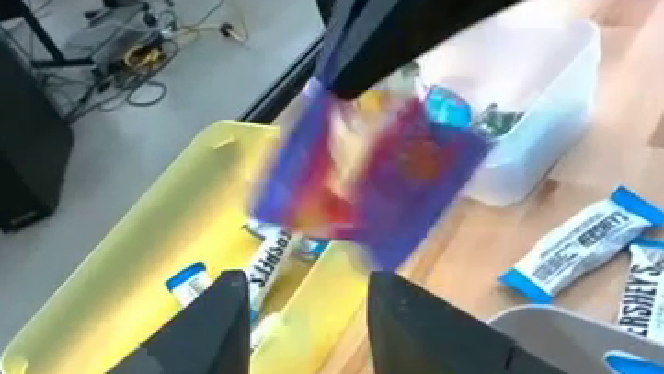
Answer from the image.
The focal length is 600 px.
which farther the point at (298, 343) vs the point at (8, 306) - The point at (8, 306)
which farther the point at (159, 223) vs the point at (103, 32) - The point at (103, 32)
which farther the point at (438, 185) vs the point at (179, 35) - The point at (179, 35)
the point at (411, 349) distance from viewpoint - 8.5 cm
